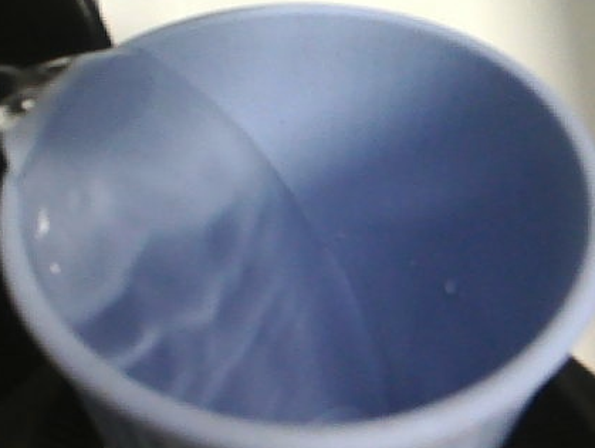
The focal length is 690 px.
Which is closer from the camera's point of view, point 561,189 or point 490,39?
point 561,189

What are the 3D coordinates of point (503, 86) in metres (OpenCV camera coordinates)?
(0.035, -0.023, 0.117)

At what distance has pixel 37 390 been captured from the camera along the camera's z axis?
0.312 ft

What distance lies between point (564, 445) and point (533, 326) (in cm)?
2.0

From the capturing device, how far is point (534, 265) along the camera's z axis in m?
0.112

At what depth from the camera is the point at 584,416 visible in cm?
8.6

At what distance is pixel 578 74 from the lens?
31.7cm

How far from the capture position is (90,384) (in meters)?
0.075

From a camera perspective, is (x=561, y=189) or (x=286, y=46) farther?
(x=286, y=46)

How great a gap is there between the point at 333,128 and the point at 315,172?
1.1 centimetres

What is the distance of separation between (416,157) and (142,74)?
0.054 metres

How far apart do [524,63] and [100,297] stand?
0.267 metres

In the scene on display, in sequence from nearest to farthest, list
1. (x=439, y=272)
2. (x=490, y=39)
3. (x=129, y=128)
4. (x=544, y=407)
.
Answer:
(x=544, y=407) → (x=129, y=128) → (x=439, y=272) → (x=490, y=39)

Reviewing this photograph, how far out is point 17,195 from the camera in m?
0.091

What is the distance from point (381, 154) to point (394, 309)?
3.7 cm

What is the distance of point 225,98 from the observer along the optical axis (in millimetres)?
132

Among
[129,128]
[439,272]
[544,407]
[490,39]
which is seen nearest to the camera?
[544,407]

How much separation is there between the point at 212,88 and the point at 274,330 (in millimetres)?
59

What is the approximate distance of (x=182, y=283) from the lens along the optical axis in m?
0.139

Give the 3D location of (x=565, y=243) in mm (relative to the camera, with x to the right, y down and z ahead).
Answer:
(39, 3, 102)

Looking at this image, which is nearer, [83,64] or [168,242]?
[83,64]

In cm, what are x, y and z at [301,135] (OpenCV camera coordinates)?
(0.1, -1.8, 14.1)

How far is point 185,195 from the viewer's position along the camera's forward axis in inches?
5.27
